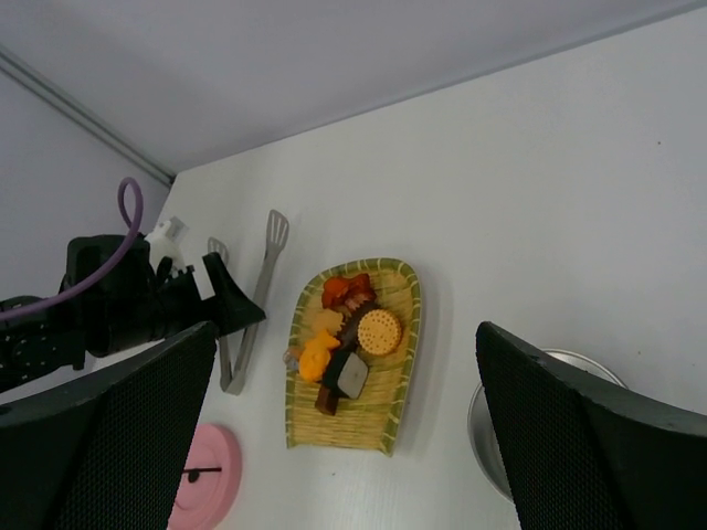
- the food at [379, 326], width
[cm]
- Around 4.8 cm across.
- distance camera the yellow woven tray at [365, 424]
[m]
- Roughly 0.425 m.
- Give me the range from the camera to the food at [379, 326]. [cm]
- I'd say 45.8 cm.
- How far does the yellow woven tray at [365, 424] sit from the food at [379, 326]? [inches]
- Just about 3.9 in.
